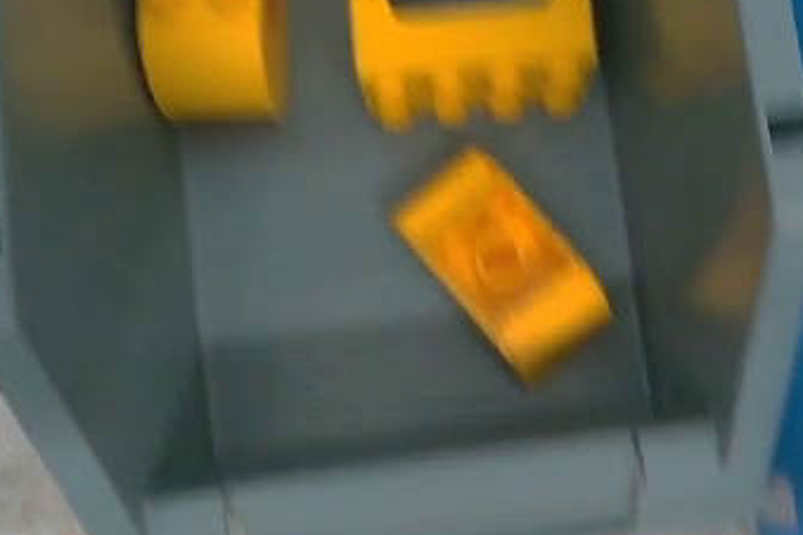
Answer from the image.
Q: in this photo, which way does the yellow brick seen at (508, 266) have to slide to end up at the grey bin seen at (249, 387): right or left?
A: Left
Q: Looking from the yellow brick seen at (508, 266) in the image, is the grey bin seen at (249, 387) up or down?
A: Down
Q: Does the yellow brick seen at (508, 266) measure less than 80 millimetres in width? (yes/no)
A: Yes
